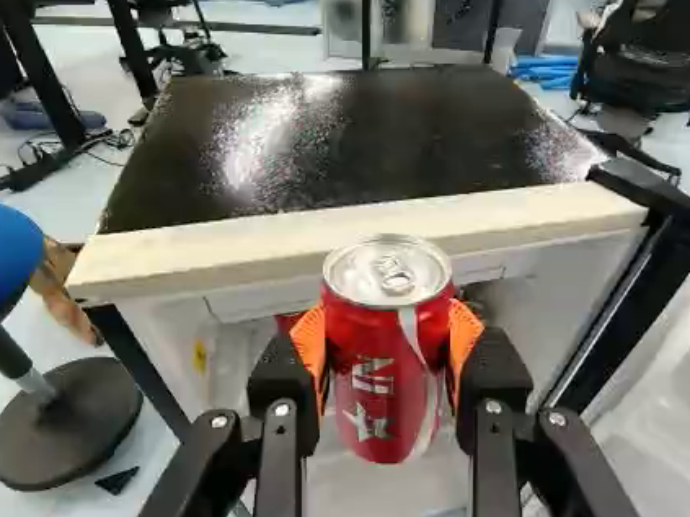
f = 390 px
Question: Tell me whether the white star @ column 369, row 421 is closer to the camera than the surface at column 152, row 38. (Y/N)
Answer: Y.

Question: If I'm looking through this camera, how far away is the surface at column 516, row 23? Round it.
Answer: About 272 centimetres.

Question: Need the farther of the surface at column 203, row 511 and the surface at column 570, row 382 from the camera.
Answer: The surface at column 570, row 382.

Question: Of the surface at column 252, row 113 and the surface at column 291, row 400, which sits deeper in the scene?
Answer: The surface at column 252, row 113.

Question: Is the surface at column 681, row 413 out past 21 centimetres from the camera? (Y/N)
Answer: Y.

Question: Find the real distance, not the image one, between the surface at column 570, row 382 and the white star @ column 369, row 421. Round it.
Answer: About 37 centimetres.

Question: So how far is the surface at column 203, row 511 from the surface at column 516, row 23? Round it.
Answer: About 344 centimetres.

